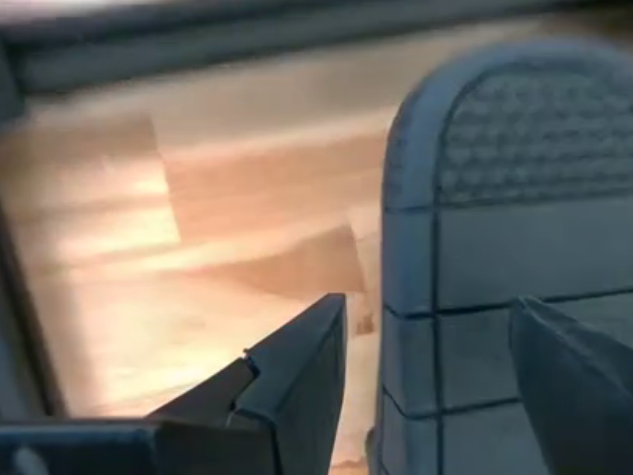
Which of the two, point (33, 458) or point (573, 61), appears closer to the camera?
point (33, 458)

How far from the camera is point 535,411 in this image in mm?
88

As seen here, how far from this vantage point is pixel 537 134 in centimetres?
10.9

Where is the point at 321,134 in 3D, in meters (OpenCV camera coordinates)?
(0.002, -0.034, 0.167)

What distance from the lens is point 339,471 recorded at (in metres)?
0.180

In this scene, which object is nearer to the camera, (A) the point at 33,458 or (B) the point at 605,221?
(A) the point at 33,458

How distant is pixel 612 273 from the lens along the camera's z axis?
0.112m

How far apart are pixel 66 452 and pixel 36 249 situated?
143mm

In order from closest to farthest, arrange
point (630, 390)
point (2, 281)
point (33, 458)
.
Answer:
point (33, 458) < point (630, 390) < point (2, 281)

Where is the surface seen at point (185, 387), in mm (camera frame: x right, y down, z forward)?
(-42, 49, 172)

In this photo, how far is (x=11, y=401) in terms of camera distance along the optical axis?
15.9 centimetres

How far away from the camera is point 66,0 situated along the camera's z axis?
149mm

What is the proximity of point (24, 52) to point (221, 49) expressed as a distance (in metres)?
0.053

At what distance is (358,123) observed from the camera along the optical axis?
0.167 meters

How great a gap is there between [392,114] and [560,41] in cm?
6.5

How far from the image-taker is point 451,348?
113mm

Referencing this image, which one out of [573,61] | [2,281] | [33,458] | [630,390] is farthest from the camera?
[2,281]

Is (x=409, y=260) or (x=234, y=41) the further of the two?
(x=234, y=41)

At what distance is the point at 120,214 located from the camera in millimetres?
165

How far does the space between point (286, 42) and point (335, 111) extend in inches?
1.02

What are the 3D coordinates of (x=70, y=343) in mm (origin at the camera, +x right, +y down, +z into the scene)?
(-76, 33, 168)

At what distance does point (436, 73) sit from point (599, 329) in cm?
7.2

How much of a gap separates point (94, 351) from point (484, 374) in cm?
12.2
